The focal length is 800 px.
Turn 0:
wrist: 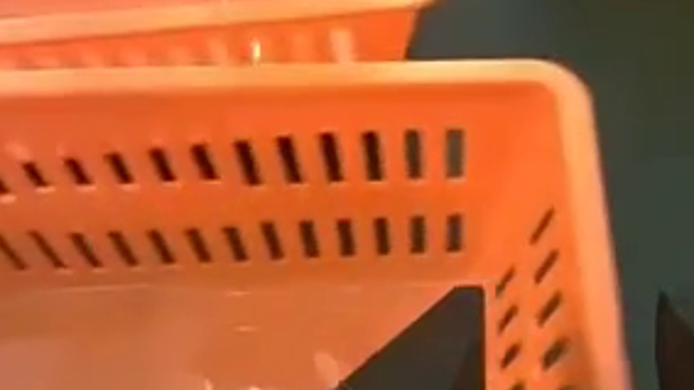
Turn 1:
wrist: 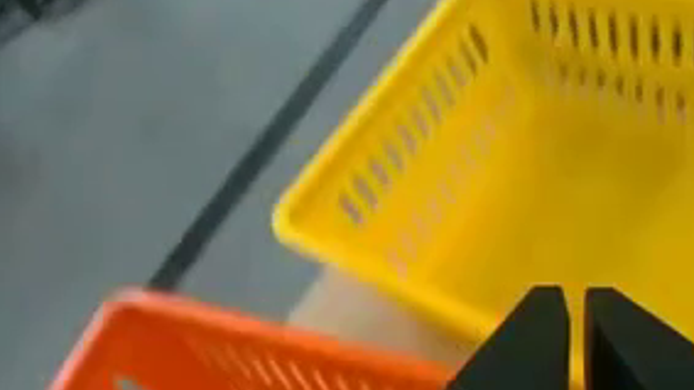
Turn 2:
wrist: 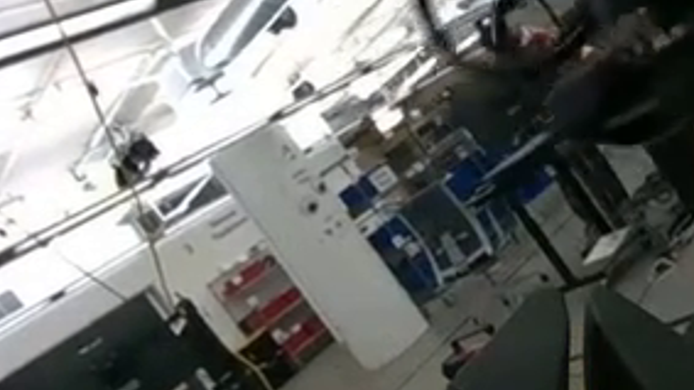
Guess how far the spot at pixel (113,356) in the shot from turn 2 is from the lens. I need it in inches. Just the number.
133.6

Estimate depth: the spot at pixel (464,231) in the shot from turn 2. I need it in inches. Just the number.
208.6

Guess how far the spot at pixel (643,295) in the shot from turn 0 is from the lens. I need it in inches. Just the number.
6.2

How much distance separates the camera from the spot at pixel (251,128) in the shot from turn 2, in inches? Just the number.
205.9

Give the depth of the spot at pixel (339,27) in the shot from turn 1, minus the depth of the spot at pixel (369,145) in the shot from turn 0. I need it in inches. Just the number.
74.6

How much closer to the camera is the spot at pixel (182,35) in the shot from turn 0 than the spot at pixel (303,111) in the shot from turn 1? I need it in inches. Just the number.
69.8

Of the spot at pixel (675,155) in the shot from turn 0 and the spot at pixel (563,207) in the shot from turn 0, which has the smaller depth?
spot at pixel (563,207) in the shot from turn 0

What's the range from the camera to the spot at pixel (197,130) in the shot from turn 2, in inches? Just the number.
202.7

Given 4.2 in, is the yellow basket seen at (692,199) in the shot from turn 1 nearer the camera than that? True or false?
false

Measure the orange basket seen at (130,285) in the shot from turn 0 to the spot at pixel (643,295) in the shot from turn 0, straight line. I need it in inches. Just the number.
4.1

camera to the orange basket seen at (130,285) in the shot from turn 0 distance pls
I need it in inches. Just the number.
6.8

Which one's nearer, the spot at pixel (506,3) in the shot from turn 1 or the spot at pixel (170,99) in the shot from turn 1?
spot at pixel (506,3) in the shot from turn 1

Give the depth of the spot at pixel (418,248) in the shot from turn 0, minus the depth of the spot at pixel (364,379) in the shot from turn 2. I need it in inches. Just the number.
-199.2

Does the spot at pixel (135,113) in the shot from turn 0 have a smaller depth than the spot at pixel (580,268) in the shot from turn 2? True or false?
true

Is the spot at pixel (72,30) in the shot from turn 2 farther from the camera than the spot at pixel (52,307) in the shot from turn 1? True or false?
true

